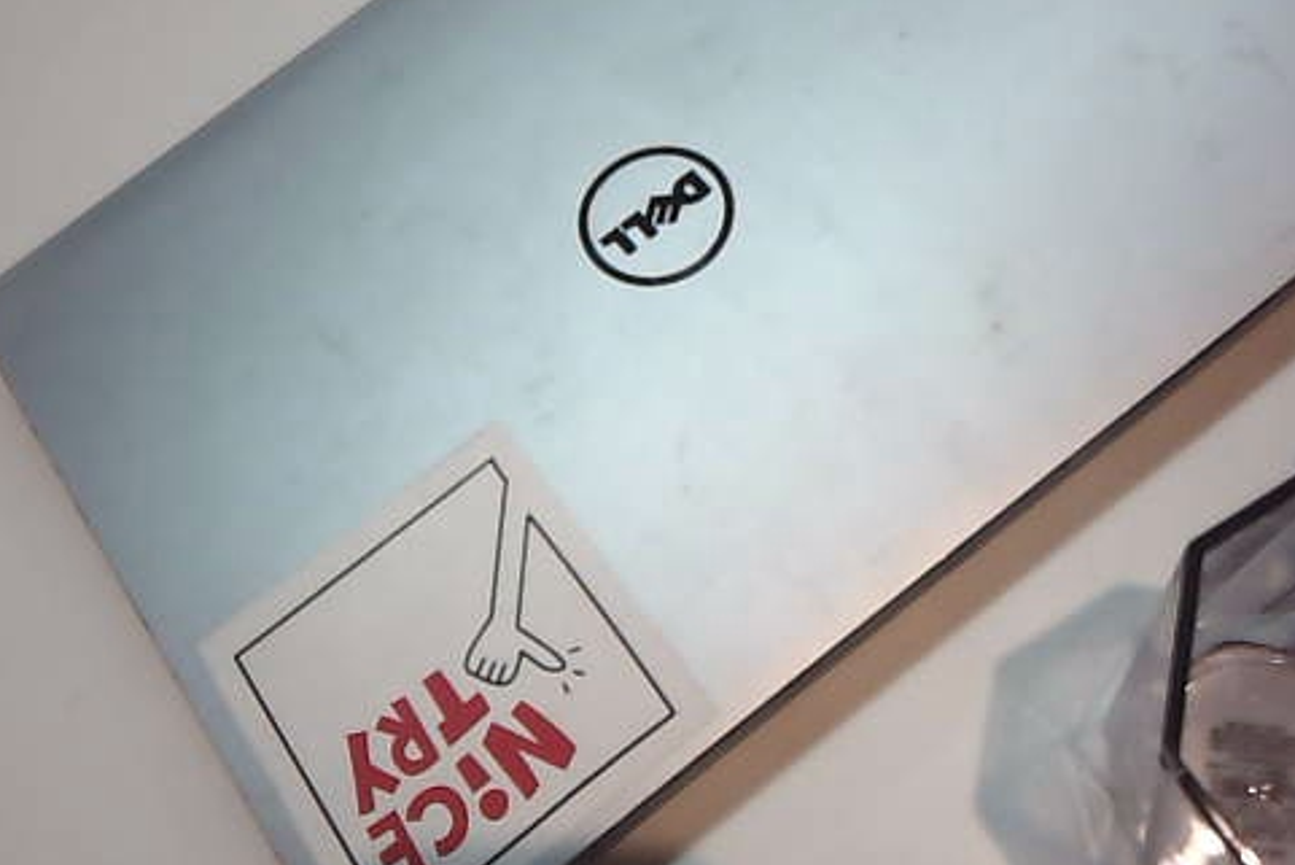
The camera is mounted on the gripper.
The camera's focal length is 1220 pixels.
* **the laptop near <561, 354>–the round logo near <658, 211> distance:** 4.5 centimeters
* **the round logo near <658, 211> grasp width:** 4.0 centimeters
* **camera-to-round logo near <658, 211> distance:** 31.1 centimeters
